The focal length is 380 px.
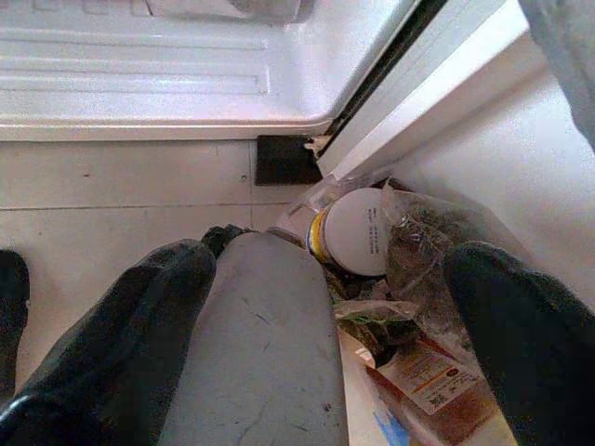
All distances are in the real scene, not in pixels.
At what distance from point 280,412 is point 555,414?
6.1cm

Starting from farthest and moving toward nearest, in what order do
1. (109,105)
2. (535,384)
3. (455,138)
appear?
(109,105)
(455,138)
(535,384)

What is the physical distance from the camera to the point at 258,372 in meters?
0.105

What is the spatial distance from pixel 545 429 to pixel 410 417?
17.8cm

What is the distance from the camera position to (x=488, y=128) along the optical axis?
19.3 centimetres

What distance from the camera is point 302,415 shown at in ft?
0.326

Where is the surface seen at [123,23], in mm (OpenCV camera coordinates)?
(-168, -188, 362)

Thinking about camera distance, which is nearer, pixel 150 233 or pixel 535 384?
pixel 535 384

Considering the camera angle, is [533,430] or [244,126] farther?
[244,126]

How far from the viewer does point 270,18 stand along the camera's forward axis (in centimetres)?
38.4

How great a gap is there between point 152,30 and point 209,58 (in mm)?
61

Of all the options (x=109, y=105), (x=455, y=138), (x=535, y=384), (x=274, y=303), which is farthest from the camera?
(x=109, y=105)

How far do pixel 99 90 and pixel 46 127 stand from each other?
80 mm

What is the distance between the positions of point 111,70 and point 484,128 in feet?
1.235

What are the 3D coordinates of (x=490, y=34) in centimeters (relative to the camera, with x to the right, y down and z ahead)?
(6.0, -5.7, 11.7)

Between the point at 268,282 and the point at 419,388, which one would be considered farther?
the point at 419,388

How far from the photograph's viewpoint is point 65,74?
39.8cm

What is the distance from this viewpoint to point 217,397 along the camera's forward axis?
9.3 centimetres

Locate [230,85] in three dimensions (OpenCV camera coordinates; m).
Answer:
(-0.077, -0.152, 0.427)

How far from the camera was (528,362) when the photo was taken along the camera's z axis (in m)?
0.072

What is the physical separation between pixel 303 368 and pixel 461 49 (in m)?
0.119

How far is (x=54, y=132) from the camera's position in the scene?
0.433 metres

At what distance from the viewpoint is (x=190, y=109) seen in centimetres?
43.8
